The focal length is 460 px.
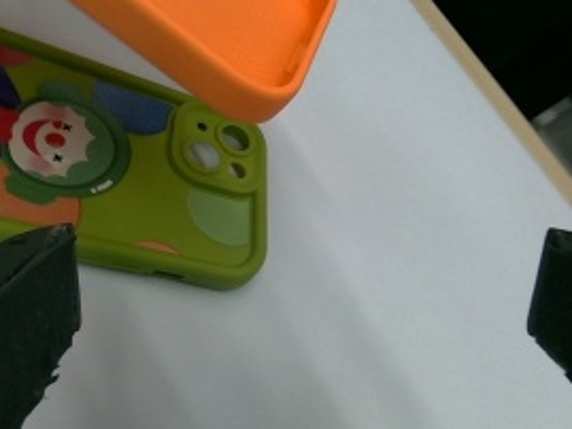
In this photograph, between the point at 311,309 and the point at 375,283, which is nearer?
the point at 311,309

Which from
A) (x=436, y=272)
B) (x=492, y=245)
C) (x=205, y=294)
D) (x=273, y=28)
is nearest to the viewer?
(x=273, y=28)

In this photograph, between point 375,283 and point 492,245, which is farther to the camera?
point 492,245

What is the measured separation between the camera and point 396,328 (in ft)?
0.664

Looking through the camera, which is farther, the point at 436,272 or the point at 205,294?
the point at 436,272

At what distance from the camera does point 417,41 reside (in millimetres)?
345

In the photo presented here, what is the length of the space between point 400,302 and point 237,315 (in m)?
0.082

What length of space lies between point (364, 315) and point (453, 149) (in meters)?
0.151

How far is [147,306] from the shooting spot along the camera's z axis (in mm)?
149

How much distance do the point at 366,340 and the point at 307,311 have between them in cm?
2.9

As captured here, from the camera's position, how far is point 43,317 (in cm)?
7.0

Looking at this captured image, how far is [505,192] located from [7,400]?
306 mm

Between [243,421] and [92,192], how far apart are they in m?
0.088

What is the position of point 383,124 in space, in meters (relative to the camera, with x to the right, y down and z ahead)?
(0.056, -0.053, 0.271)

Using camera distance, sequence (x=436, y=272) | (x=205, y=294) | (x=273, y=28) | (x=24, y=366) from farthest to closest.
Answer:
(x=436, y=272) → (x=205, y=294) → (x=273, y=28) → (x=24, y=366)

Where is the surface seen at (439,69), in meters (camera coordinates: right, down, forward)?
(0.111, -0.107, 0.342)

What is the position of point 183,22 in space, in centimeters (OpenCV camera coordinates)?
(-2.5, -4.8, 11.2)

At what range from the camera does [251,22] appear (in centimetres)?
12.5

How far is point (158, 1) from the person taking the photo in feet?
0.363

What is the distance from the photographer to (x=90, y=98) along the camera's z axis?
160mm

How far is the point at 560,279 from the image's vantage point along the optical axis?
0.271ft

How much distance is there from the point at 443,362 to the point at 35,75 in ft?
0.653

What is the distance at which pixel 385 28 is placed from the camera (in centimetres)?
32.8
